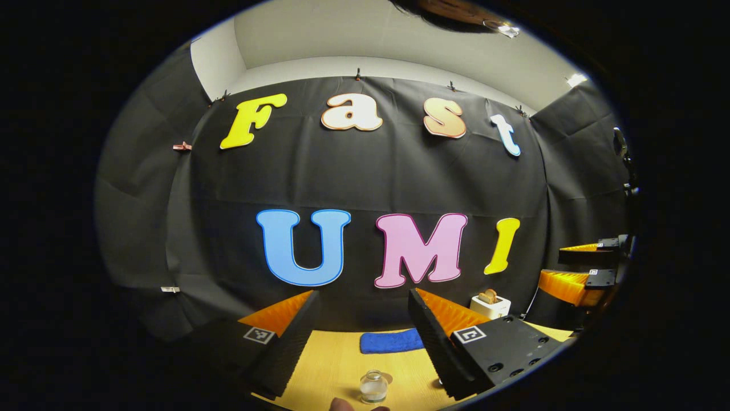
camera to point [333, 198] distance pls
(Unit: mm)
Roughly 583 millimeters.
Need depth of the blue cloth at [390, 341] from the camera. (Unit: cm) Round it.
Roughly 56 centimeters from the viewpoint.
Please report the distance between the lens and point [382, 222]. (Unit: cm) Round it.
Around 59 centimeters.
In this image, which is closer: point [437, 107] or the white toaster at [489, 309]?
The closer one is the white toaster at [489, 309].
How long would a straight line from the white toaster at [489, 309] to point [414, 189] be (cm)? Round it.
It comes to 65 centimeters.
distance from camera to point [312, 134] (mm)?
It's roughly 602 millimeters from the lens.
